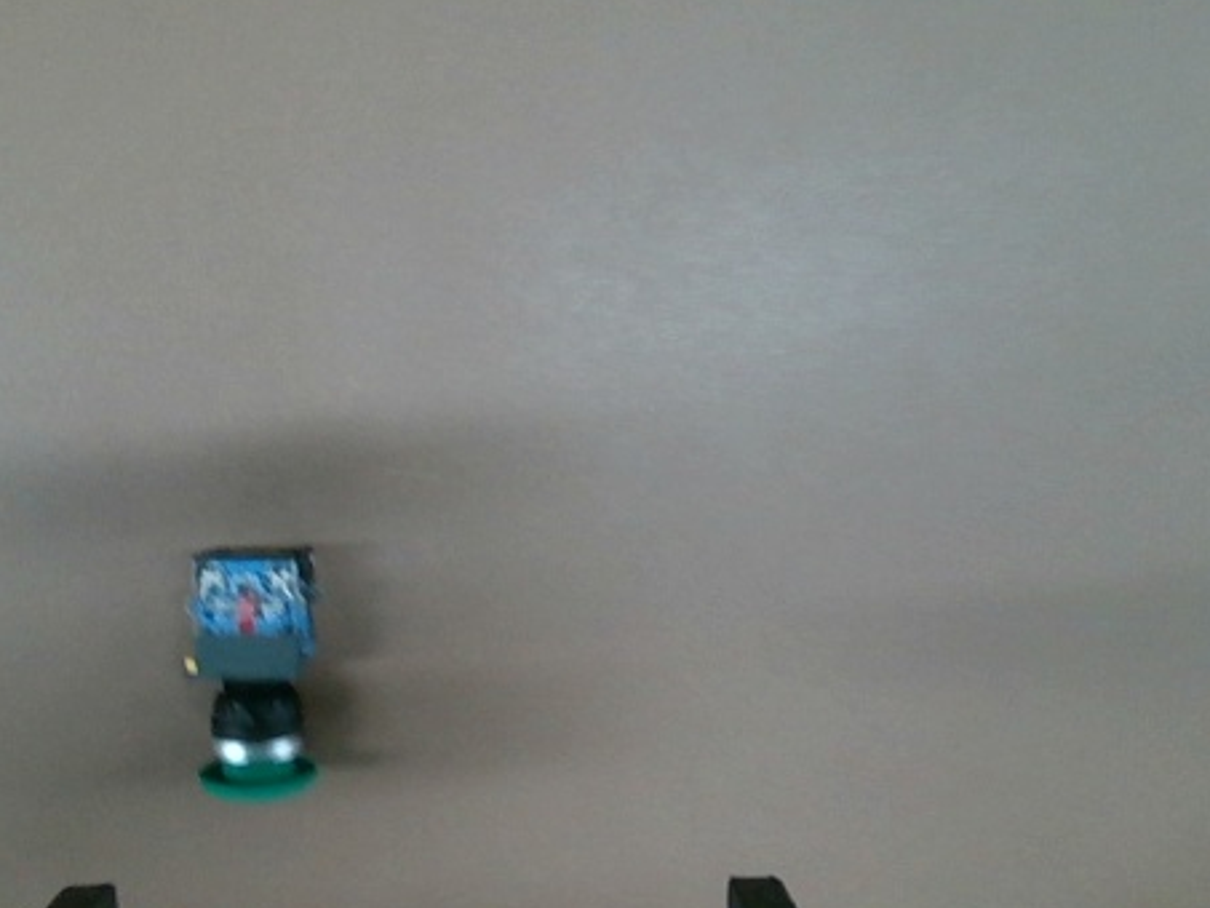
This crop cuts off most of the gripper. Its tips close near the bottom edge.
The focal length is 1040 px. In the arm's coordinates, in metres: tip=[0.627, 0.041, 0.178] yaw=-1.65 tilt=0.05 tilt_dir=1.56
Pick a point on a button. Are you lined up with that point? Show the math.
Button: pixel (252, 663)
Spot straight below the gripper: (483, 636)
Gap right in the image ≈ -0.069 m
Gap up in the image ≈ 0.000 m
Image right, in the arm's axes = (cos(yaw), sin(yaw)) = (cos(-1.65), sin(-1.65)) = (-0.079, -0.997)
Image up, in the arm's axes = (-sin(yaw), cos(yaw)) = (0.997, -0.079)
Move = gap right × image right + gap up × image up = -0.069 × (-0.079, -0.997) + 0.000 × (0.997, -0.079) = (0.005, 0.069) m
Target = tip + move = (0.627, 0.041) + (0.005, 0.069) = (0.632, 0.110) m
Length of the move = √(0.005² + 0.069²) = 0.069 m
Lined up (within 0.02 m)? 0.069 ≥ 0.02, so no
